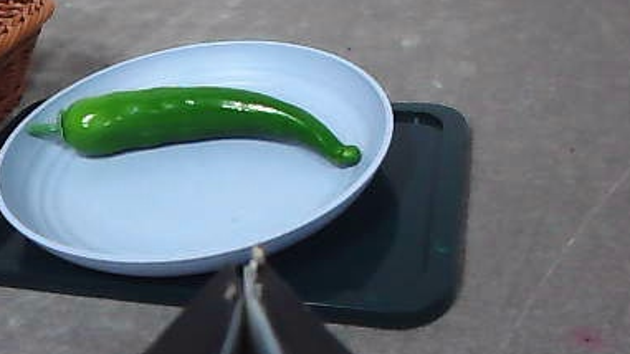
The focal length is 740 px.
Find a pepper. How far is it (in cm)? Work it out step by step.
Pixel: (200, 118)
Edges: (60, 117), (328, 128)
Apparent span = √((328 − 60)² + (128 − 117)²) = 268 px
True span ≈ 14.1 cm
Distance from the camera = focal length × true span / apparent span = 740 × 14.1 / 268 = 38.9 cm
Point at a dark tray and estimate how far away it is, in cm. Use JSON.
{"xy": [407, 240], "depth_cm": 32.1}
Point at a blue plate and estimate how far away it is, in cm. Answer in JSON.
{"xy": [182, 215], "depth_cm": 35.4}
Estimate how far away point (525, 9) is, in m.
0.507
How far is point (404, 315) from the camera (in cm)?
28.5
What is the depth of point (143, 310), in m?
0.310
